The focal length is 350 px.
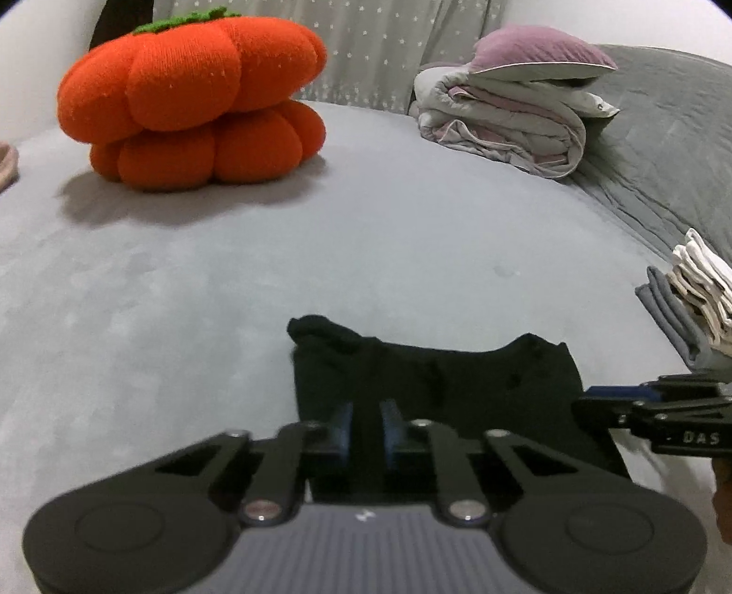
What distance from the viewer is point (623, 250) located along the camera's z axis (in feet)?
1.85

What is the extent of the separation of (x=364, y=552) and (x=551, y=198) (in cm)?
85.2

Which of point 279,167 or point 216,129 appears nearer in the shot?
point 216,129

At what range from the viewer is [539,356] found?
24.4 centimetres

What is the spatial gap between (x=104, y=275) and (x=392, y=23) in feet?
7.79

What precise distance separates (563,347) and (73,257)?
0.45 meters

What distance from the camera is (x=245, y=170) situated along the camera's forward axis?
0.41 meters

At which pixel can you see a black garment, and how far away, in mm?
(434, 384), 208 mm

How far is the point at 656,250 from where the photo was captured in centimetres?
62.9

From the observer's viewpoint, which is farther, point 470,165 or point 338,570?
point 470,165

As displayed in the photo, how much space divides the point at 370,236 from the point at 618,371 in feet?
0.96

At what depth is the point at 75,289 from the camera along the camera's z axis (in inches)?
8.51

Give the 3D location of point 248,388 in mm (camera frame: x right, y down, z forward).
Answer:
(-68, 52, 190)

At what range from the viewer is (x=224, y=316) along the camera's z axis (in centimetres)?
23.2

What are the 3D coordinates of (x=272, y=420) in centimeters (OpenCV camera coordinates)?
(-5.1, 6.7, 17.7)

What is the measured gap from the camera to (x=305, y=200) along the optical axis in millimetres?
416

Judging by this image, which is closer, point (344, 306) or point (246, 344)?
point (246, 344)

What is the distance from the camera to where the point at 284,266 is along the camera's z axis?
0.29m

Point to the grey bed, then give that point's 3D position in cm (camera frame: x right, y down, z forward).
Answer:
(228, 275), at (-11.2, -1.9, 26.9)
